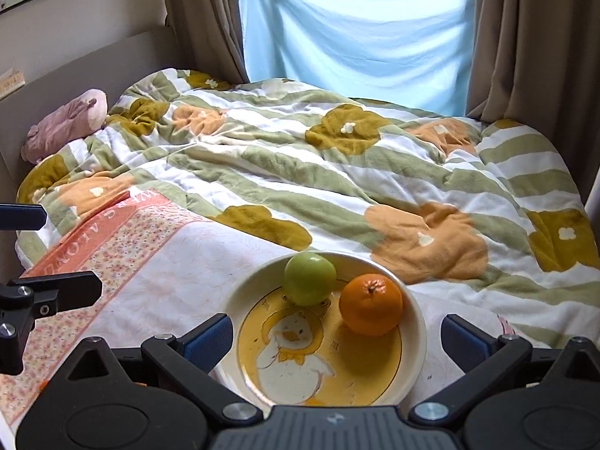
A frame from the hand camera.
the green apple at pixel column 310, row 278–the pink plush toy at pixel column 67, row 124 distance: 119.9 cm
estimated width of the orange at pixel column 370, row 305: 6.0 cm
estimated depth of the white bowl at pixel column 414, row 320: 29.7 cm
